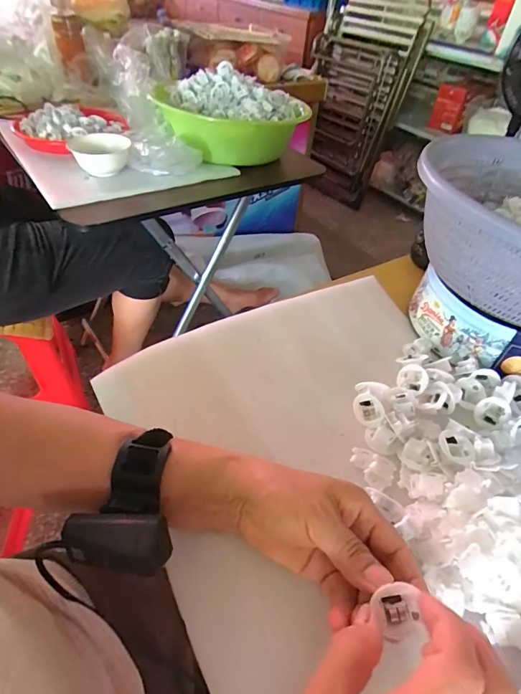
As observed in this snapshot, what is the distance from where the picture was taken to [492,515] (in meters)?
0.30

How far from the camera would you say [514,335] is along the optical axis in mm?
406

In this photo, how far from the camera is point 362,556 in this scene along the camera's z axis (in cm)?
24.9

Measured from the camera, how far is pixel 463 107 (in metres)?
2.01

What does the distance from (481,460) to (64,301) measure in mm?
814

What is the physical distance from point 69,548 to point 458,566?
0.27 metres

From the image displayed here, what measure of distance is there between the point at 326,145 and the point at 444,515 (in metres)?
2.26

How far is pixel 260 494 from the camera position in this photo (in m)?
0.28

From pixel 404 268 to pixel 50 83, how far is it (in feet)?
3.42

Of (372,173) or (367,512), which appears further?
(372,173)

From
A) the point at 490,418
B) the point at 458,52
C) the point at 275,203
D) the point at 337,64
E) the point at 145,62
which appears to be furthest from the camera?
the point at 337,64

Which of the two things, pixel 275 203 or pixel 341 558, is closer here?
pixel 341 558

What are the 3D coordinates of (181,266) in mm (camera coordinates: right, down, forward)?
(-195, -198, 996)

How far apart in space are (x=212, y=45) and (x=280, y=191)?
1.718ft

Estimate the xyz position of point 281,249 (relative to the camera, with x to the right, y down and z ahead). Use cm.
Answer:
(8.6, -39.5, 165.0)

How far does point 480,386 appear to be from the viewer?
41.5 cm

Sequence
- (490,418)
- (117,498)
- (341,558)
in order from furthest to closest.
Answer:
(490,418) > (117,498) > (341,558)

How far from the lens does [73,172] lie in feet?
2.60

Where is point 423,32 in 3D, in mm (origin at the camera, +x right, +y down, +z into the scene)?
(735, -1416, 1826)

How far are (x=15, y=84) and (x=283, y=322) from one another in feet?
3.65

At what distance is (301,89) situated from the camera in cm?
139.4

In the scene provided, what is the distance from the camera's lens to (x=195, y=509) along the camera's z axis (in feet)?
0.98

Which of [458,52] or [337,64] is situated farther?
[337,64]
